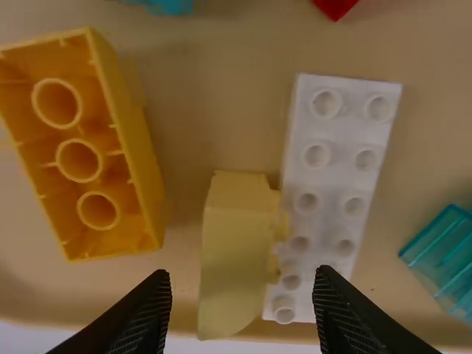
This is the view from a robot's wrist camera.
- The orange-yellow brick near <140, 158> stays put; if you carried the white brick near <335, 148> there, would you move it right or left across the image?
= left
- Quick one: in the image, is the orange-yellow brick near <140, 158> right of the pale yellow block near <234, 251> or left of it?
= left
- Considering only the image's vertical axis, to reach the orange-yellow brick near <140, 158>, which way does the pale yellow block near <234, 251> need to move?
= up
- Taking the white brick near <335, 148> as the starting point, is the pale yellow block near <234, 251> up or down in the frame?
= down
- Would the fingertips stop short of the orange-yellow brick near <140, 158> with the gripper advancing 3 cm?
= no
